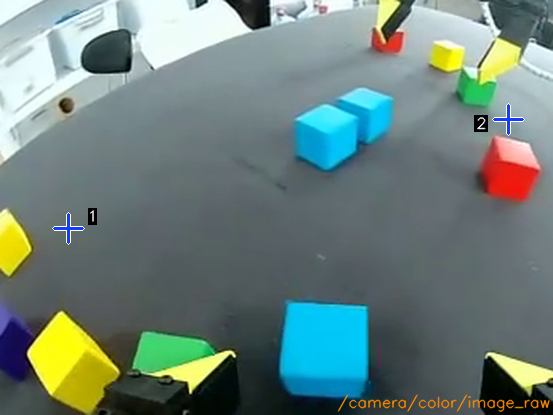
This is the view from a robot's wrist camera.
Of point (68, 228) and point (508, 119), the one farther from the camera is point (508, 119).
